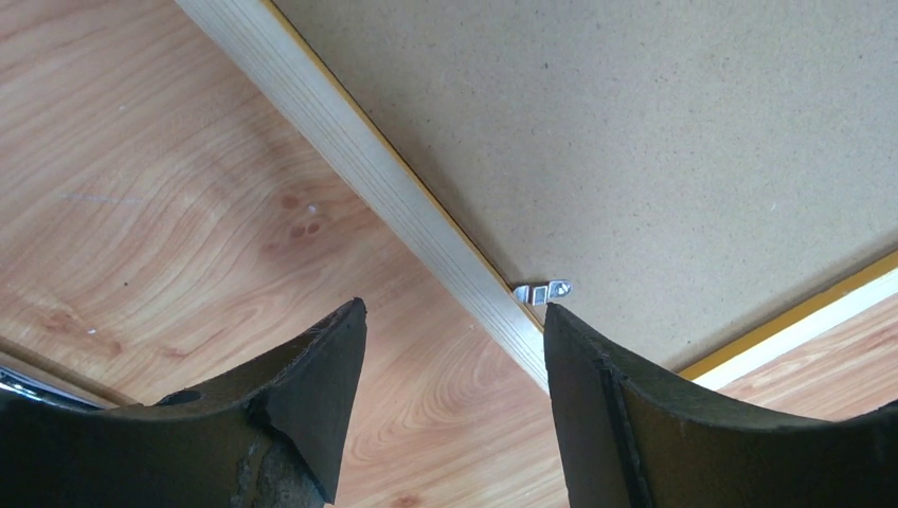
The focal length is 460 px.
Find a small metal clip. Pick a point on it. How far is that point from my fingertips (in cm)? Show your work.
Where the fingertips would meet: pixel (453, 311), depth ≈ 14.9 cm
Small metal clip: pixel (532, 293), depth ≈ 17.1 cm
Ahead = object depth - fingertip depth = 17.1 - 14.9 = 2.2 cm
Right of the fingertips ≈ 2.9 cm
Down from the fingertips ≈ -0.4 cm
Distance = √(ahead² + right² + down²) = √(2.2² + 2.9² + (-0.4)²) = 3.7 cm
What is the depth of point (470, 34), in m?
0.124
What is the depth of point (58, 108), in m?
0.122
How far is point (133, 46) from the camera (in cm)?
11.7
